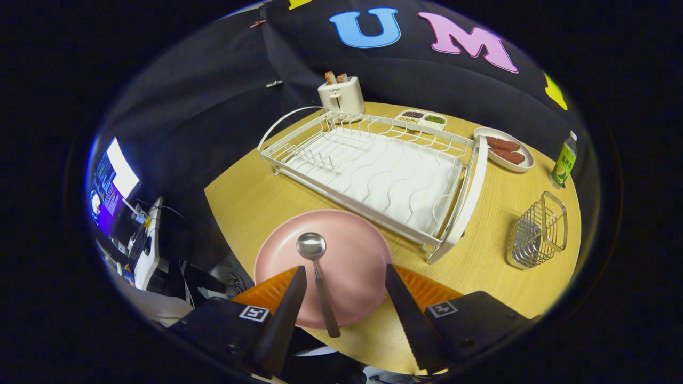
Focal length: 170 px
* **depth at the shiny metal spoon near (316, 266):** 21.5 cm.
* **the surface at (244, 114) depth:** 71.8 cm.
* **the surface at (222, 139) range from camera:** 69.7 cm.
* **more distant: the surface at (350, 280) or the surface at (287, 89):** The surface at (287, 89).
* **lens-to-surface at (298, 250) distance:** 23.6 cm.
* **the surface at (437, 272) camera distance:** 19.0 cm.
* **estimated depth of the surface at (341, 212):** 25.1 cm.
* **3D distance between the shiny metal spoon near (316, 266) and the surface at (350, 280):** 5.1 cm.
